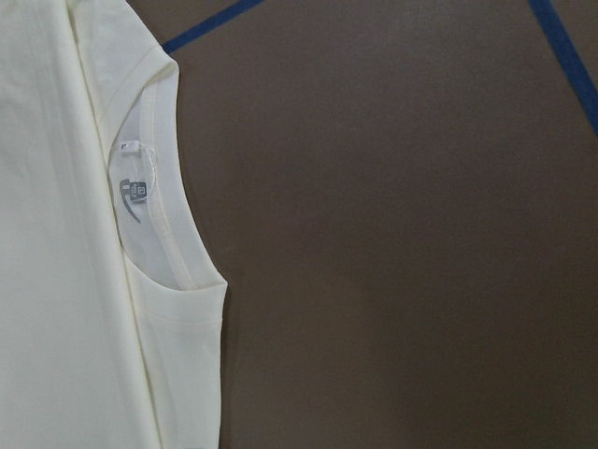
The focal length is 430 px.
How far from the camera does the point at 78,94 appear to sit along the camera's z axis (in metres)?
0.333

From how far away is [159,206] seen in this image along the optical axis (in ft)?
0.978

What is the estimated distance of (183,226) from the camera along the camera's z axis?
0.954 ft

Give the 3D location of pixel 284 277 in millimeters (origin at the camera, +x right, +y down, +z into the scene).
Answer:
(-10, 33, 266)

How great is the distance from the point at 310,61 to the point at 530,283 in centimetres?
18.6

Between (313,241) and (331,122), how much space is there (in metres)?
0.076

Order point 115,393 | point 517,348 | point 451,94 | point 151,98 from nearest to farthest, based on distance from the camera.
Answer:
point 517,348
point 451,94
point 115,393
point 151,98

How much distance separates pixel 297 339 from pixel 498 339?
110 millimetres

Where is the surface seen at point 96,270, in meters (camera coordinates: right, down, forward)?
(-0.144, 0.034, 0.305)

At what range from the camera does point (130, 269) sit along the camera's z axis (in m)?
0.299

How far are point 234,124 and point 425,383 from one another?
0.651 ft

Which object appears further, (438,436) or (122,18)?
(122,18)

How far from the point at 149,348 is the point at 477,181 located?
229 mm

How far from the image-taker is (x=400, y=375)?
0.776ft

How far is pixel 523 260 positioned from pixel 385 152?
3.78 inches

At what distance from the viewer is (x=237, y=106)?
0.294 m

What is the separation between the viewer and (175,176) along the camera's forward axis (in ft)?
0.980

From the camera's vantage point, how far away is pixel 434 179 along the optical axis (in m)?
0.246

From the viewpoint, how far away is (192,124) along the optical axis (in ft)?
0.994

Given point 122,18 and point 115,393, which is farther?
point 122,18

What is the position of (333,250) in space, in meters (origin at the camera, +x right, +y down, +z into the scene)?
(0.020, 0.016, 0.259)

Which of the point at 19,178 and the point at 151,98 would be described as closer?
the point at 151,98

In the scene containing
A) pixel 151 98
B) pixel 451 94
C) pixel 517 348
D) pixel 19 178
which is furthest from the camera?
pixel 19 178
